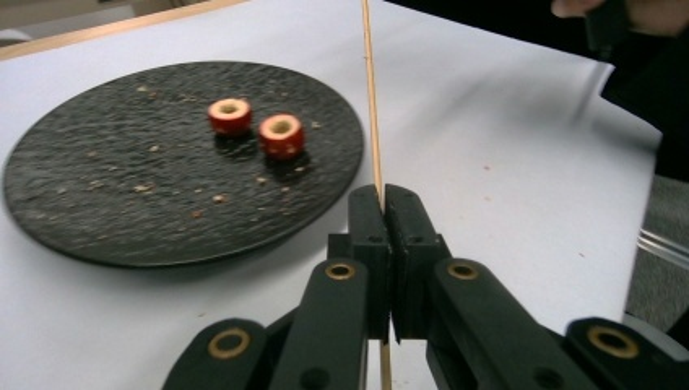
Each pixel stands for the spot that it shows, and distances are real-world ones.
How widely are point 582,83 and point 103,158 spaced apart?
0.43 m

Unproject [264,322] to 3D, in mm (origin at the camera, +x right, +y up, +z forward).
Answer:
(-37, -59, 163)

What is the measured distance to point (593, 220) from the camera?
223 millimetres

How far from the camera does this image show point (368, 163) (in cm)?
25.1

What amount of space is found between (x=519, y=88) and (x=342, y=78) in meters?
0.18

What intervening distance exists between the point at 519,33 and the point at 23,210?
0.58m

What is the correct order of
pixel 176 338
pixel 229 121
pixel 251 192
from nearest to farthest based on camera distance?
1. pixel 176 338
2. pixel 251 192
3. pixel 229 121

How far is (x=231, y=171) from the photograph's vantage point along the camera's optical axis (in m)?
0.22

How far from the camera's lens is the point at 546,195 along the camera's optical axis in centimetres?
23.8

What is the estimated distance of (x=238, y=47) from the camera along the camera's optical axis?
0.38 meters

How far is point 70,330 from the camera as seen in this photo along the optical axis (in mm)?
155

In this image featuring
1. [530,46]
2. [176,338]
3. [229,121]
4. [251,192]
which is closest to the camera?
[176,338]

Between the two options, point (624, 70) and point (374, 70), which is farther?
point (374, 70)

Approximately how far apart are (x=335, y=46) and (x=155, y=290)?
1.046 ft

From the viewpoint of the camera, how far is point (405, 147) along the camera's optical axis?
0.27m

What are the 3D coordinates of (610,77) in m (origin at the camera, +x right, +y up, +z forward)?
(0.223, 0.099, 0.294)

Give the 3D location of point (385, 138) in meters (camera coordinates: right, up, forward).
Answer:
(0.032, 0.044, 0.274)

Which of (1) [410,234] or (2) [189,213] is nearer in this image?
(1) [410,234]

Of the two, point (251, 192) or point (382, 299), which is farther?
point (251, 192)

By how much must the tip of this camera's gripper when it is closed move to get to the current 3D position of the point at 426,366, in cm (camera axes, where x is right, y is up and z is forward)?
(2.6, -6.7, 3.9)

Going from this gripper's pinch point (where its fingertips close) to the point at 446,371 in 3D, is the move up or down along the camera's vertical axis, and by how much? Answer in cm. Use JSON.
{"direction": "down", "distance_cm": 2.6}

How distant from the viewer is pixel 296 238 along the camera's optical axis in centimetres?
20.0

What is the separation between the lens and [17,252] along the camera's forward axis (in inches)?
7.14

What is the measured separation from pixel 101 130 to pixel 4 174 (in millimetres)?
61

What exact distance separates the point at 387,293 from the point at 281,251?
0.12 m

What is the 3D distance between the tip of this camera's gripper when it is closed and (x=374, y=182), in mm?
106

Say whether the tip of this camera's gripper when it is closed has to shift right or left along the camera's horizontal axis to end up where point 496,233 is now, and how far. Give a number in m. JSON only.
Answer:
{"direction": "right", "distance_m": 0.081}
